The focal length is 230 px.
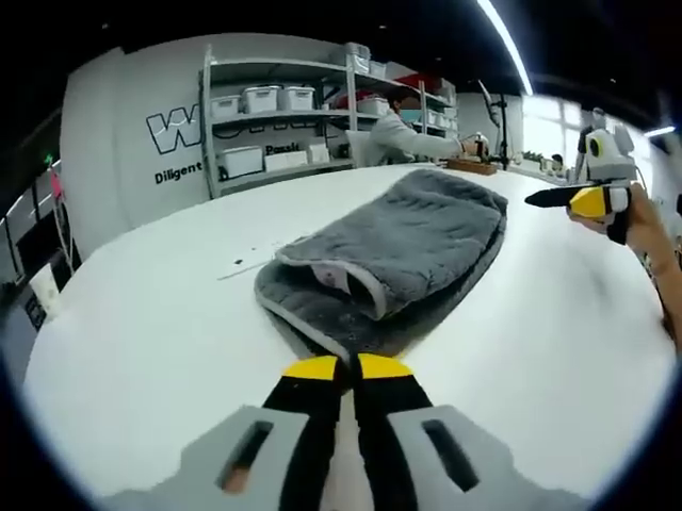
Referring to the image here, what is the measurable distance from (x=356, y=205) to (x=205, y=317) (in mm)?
339

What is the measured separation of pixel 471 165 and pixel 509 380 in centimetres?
123.2

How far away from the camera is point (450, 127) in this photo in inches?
143.30

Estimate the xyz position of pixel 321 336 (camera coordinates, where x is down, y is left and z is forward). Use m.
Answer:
(0.047, 0.014, 0.125)

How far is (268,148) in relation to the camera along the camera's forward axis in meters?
2.275

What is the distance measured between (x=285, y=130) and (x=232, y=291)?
105.65 inches

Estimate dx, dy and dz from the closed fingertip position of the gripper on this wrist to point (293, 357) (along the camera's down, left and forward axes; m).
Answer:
(0.015, 0.031, 0.008)

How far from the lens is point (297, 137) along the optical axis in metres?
2.463

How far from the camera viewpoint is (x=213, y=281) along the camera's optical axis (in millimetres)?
219

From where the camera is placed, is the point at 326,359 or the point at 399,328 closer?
the point at 326,359

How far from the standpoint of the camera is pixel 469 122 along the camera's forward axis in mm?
4420

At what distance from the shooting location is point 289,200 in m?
0.527

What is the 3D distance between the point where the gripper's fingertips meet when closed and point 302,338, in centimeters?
3.6

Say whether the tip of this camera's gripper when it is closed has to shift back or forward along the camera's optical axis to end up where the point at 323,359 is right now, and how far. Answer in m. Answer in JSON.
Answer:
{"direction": "back", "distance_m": 0.021}

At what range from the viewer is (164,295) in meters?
0.194

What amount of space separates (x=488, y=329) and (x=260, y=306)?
0.184m

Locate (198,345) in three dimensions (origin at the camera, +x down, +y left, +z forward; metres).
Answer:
(0.070, 0.114, 0.137)

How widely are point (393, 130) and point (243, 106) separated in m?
1.403

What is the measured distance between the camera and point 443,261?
6.53 inches

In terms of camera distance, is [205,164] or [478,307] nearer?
[478,307]

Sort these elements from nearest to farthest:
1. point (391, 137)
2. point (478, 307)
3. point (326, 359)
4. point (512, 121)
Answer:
1. point (326, 359)
2. point (478, 307)
3. point (391, 137)
4. point (512, 121)

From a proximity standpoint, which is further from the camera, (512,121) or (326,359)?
(512,121)

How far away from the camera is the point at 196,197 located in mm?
1924

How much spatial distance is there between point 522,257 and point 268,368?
29.8 centimetres

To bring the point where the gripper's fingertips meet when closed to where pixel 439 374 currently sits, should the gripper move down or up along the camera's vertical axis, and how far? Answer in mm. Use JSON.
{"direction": "down", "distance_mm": 20}

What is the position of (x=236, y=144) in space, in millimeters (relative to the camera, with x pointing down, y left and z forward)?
(-1208, 1187, 2009)

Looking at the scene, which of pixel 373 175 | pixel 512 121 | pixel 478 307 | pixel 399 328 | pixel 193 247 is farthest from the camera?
pixel 512 121
